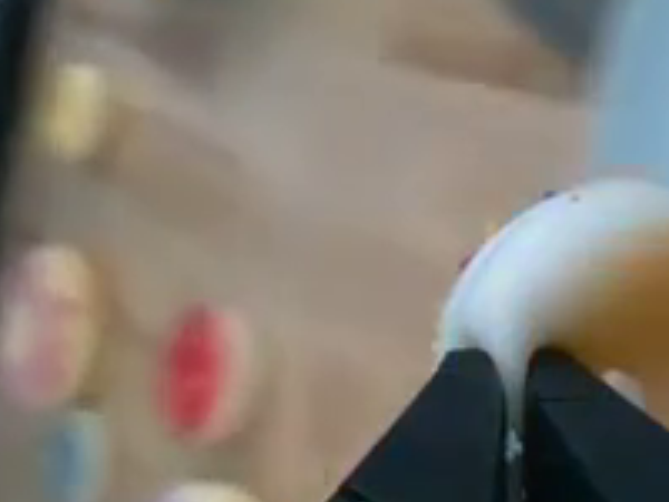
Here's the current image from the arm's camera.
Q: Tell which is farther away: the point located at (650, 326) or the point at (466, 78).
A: point at (466, 78)
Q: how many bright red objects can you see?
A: There is one, a blurry red oval with a pale edge.
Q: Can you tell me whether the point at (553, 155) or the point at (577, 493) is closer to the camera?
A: point at (577, 493)
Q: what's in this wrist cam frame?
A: A blurry view of a brown surface with several small roundish objects on the left and dark gripper fingers at a glossy white rounded object on the right.
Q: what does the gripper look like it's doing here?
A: It seems to be gripping or picking up a white rounded object.
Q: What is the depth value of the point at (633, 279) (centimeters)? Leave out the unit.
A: 11.0
